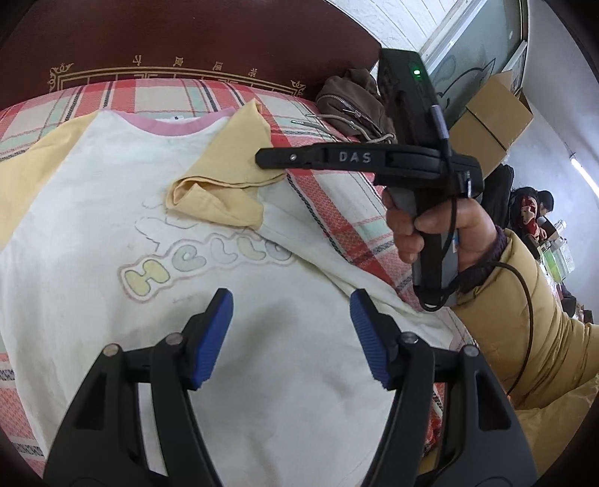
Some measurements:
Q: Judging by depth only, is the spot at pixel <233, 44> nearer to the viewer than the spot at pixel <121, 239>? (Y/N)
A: N
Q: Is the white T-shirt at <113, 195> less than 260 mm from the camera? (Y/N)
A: Y
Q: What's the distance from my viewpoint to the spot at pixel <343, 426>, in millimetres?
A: ~121 mm
